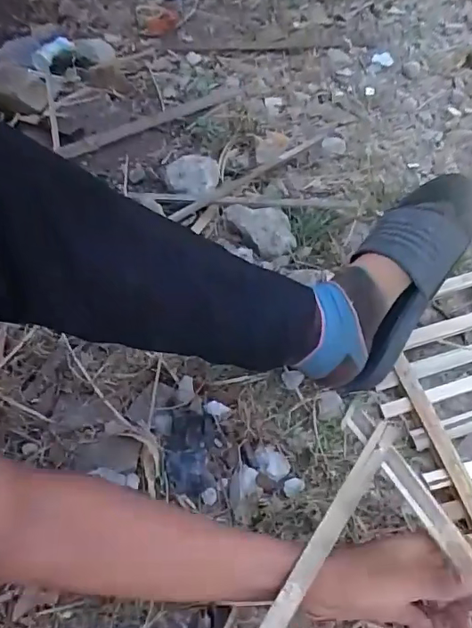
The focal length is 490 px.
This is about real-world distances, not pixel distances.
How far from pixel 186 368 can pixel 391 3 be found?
994 mm

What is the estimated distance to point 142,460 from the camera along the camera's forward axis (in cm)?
52.2

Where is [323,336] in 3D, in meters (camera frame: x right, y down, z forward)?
(0.087, 0.023, 0.491)

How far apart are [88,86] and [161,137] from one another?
218 mm

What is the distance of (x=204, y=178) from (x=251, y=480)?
436 millimetres

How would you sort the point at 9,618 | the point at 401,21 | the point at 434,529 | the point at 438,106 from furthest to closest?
the point at 401,21, the point at 438,106, the point at 9,618, the point at 434,529

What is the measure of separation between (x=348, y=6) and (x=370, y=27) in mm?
83

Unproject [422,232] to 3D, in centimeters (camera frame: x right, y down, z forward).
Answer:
(19.4, -8.5, 51.4)

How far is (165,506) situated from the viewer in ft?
1.27

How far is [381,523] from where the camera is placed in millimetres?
478

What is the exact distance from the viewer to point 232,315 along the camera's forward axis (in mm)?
440

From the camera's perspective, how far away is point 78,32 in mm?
1123

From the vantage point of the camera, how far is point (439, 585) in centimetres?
36.9

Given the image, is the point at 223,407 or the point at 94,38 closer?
the point at 223,407

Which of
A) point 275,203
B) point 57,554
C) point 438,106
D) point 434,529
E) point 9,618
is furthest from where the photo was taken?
point 438,106

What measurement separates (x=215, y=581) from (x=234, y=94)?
78.4 cm

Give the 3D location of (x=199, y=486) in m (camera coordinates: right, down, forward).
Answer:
(-0.038, 0.176, 0.504)

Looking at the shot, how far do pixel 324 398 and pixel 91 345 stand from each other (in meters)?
0.29

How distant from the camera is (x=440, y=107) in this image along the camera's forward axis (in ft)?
2.88

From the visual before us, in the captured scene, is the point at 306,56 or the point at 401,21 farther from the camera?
the point at 401,21

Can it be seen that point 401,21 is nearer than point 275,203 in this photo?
No

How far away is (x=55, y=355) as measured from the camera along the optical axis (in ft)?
1.97

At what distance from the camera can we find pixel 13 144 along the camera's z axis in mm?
331
